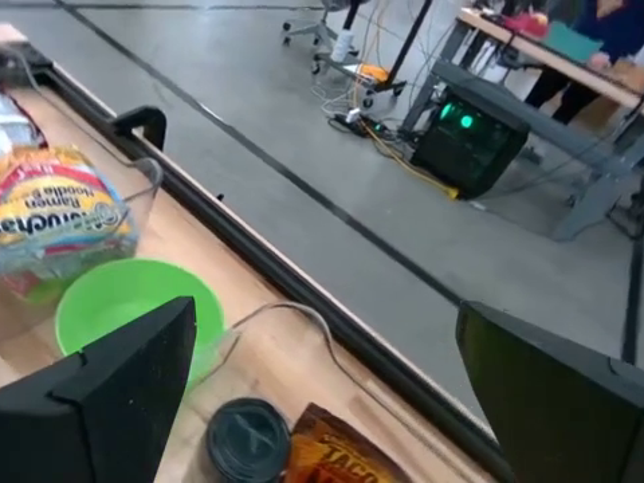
Operator: The green bowl near <125, 287> sits toward which compass direction, east or west, if this photo was taken with the camera level and looking north?
A) east B) west
Robot: B
Operator: Does the part of the green bowl near <125, 287> lie within pixel columns 0 to width / 2?
A) yes B) no
Robot: A
